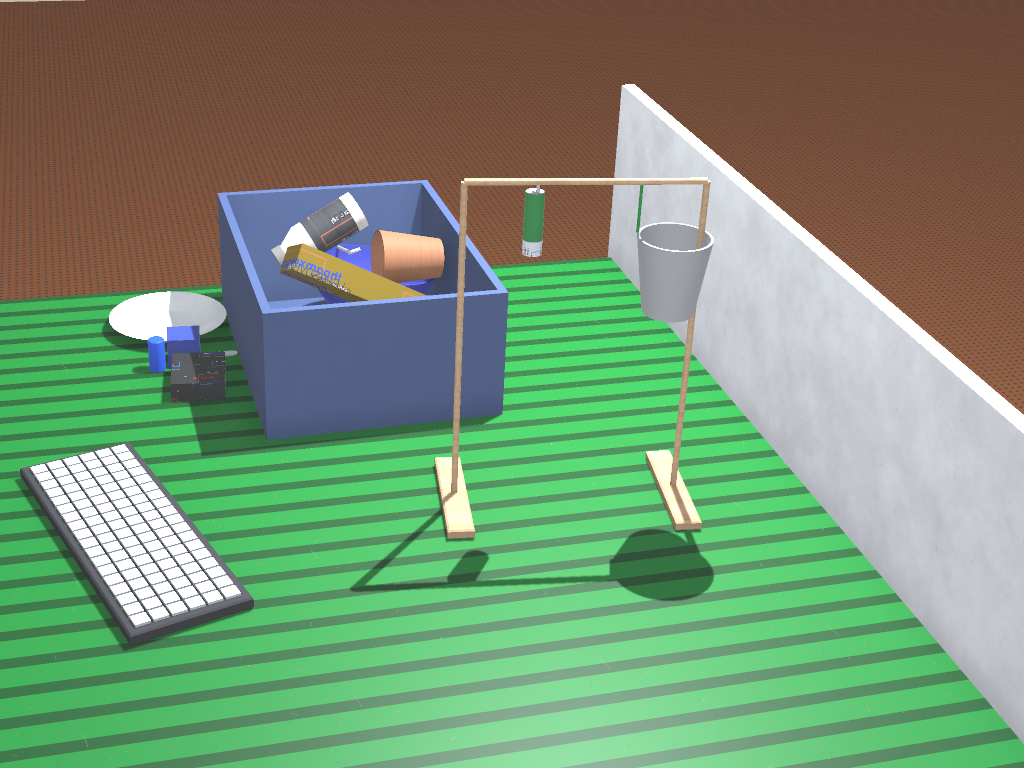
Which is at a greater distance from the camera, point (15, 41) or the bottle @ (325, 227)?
Probably point (15, 41).
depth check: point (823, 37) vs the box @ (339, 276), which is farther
My answer is point (823, 37).
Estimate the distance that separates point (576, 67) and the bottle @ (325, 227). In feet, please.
12.3 ft or so.
